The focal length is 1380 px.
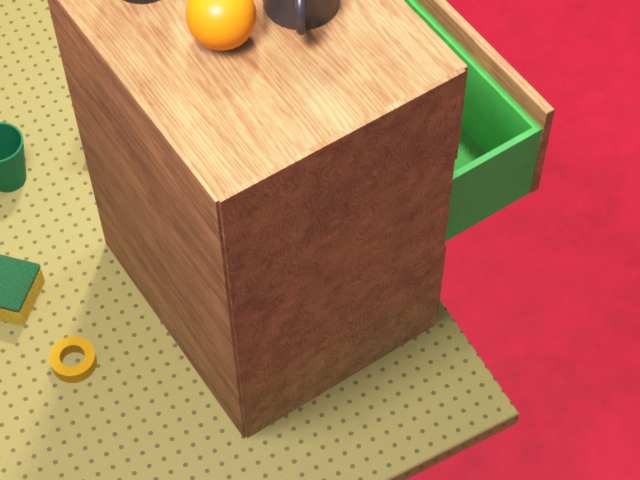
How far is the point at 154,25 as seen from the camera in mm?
1424

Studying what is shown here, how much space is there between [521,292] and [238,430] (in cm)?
110.9

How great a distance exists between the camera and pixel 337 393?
5.711ft

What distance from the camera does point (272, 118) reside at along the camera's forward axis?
1.353 m

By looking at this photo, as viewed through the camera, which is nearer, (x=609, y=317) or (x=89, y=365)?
(x=89, y=365)

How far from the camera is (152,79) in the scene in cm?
138.2

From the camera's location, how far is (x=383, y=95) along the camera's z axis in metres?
1.368

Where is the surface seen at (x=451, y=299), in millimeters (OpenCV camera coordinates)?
(255, 116, 2687)

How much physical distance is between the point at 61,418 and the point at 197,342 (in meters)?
0.208

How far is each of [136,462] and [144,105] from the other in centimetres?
52.2

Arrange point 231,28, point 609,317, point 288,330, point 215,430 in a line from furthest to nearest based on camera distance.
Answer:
1. point 609,317
2. point 215,430
3. point 288,330
4. point 231,28

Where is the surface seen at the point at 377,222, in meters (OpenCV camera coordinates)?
(0.062, -0.019, 1.504)

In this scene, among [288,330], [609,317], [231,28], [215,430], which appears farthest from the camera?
[609,317]

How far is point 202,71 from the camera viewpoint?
4.553ft

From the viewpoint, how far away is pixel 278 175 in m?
1.321

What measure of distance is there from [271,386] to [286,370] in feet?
0.091

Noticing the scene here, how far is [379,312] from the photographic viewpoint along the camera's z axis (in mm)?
1669

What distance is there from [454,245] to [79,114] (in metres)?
1.272

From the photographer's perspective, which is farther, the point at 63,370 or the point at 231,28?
the point at 63,370

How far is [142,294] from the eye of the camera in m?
1.821

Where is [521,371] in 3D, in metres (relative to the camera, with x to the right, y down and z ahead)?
(0.378, 0.247, 2.597)

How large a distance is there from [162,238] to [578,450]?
1.205 m

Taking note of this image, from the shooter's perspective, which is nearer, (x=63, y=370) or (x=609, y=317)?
(x=63, y=370)
